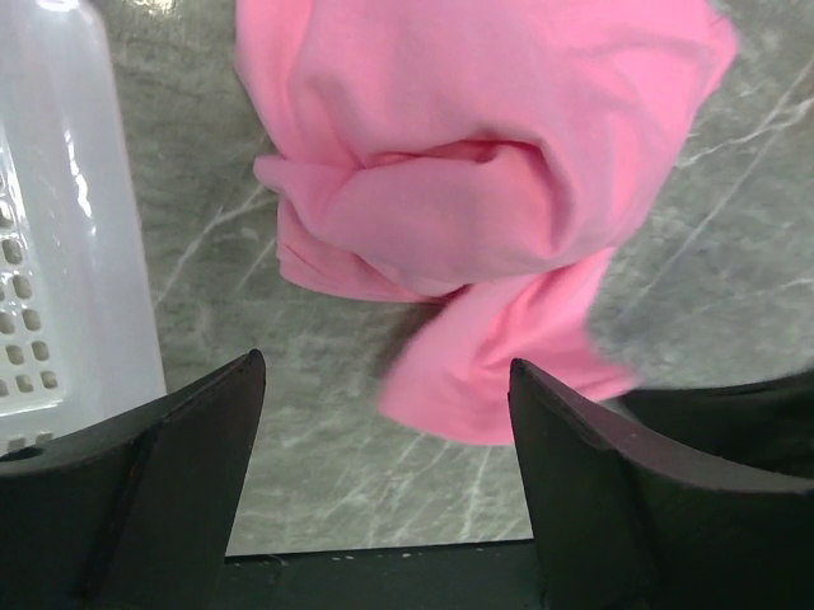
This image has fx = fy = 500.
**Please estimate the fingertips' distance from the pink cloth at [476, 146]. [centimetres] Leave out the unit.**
9.5

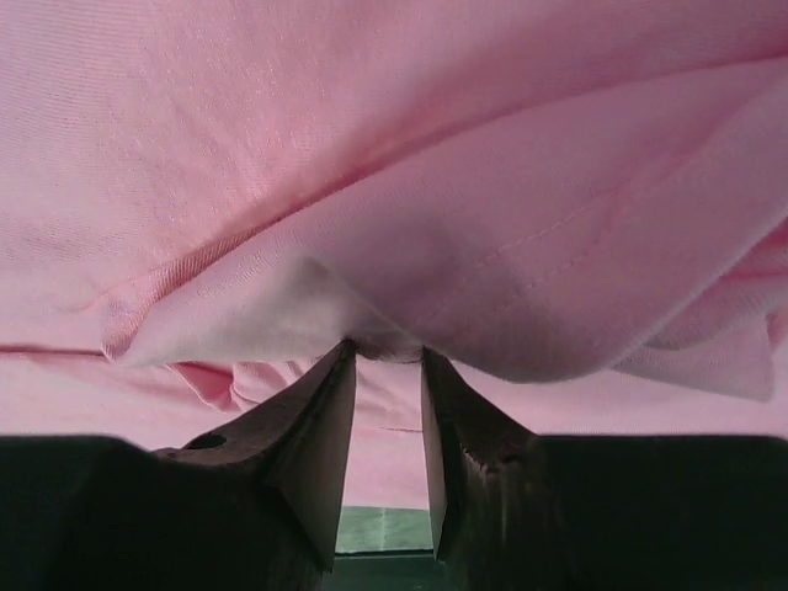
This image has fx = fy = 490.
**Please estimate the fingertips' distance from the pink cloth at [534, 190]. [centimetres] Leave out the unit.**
7.4

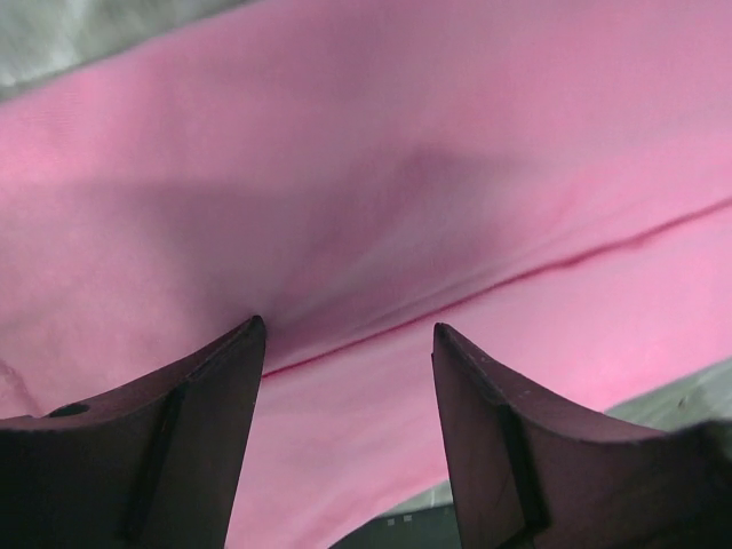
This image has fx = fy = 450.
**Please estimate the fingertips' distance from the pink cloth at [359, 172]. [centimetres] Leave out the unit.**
5.3

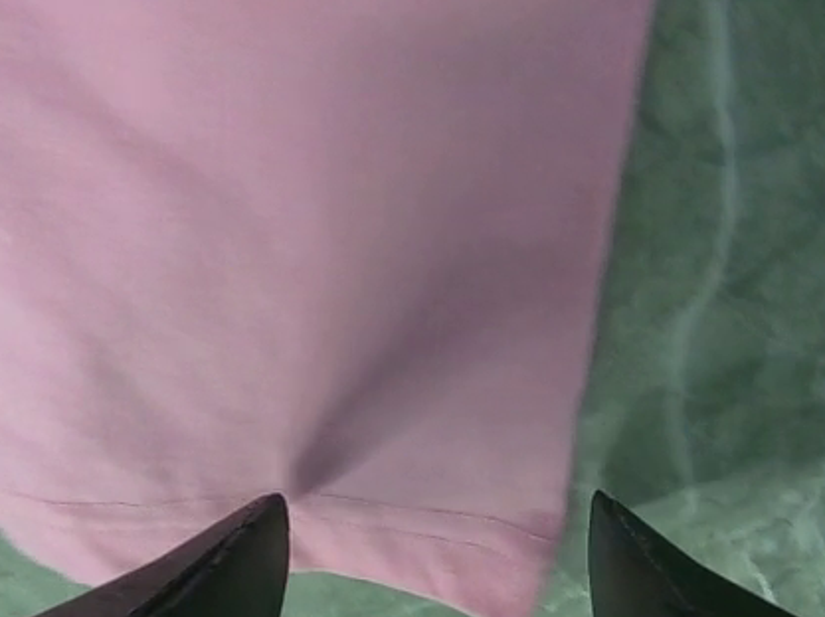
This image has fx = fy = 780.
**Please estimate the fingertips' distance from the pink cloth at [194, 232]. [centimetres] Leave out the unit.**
6.6

